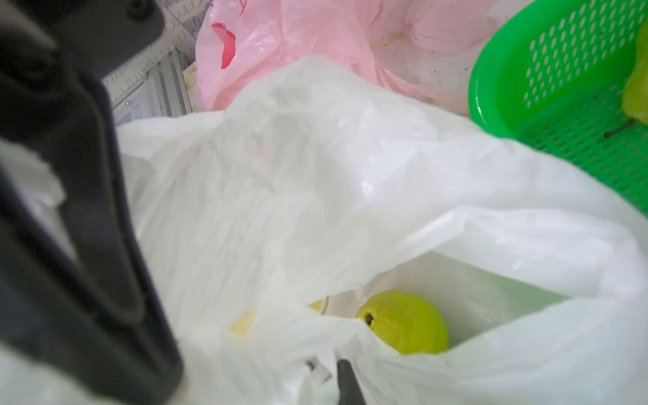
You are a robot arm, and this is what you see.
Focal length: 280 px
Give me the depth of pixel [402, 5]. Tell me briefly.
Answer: The z-distance from the camera to pixel [402, 5] is 368 mm.
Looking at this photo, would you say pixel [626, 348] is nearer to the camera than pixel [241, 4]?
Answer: yes
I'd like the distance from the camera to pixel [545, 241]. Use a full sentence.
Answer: From the look of it, pixel [545, 241] is 75 mm from the camera.
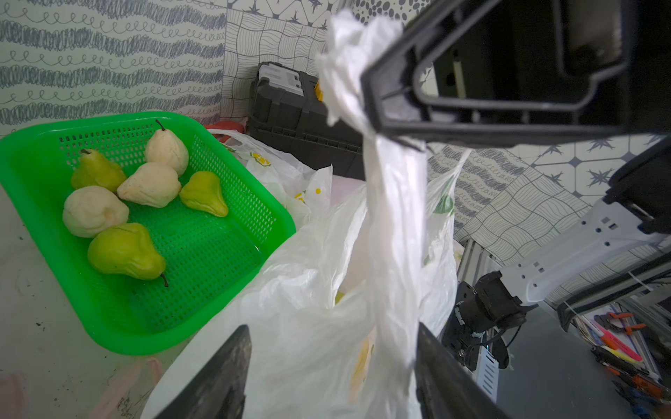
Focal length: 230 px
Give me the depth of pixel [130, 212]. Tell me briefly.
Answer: The z-distance from the camera to pixel [130, 212] is 399 mm.
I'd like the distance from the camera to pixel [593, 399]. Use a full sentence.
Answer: From the look of it, pixel [593, 399] is 517 mm from the camera.
